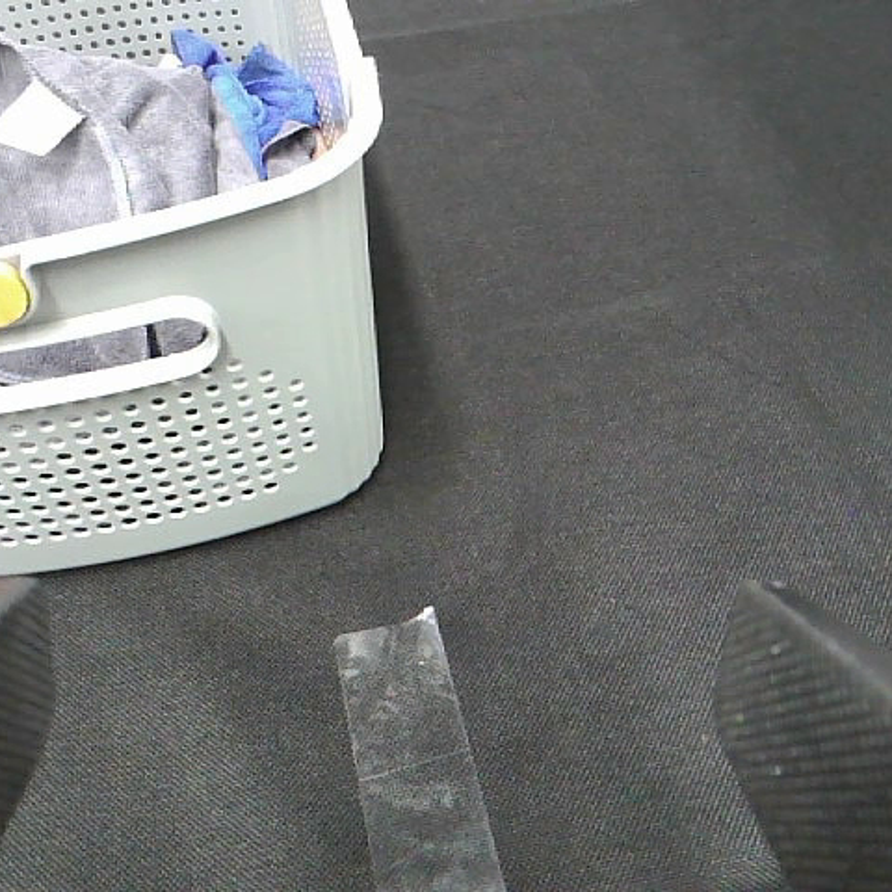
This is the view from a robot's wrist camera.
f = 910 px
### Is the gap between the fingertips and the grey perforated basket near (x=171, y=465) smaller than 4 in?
no

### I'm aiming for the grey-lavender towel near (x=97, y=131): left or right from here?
Hmm, left.

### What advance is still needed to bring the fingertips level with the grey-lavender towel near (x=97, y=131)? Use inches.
Close to 13.2 in.

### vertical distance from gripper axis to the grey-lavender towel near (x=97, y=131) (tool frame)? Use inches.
I'd say 1.6 in up.

